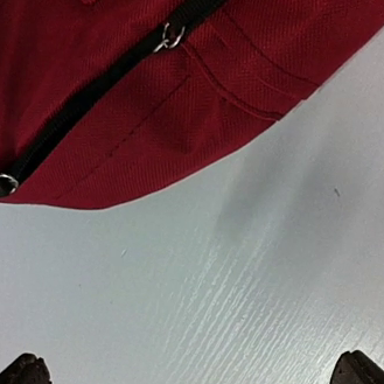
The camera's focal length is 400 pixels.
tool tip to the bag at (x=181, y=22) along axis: 72 millimeters
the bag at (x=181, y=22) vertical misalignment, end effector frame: 76 millimeters up
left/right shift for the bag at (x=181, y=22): 6 millimeters to the left
